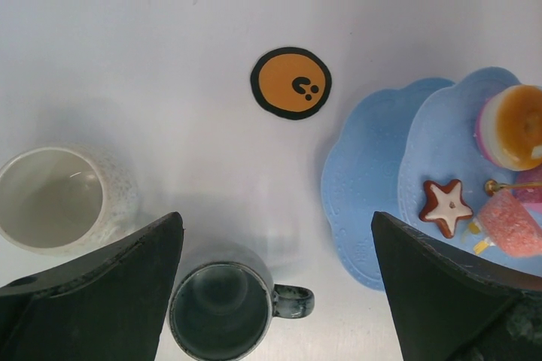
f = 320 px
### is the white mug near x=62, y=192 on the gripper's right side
no

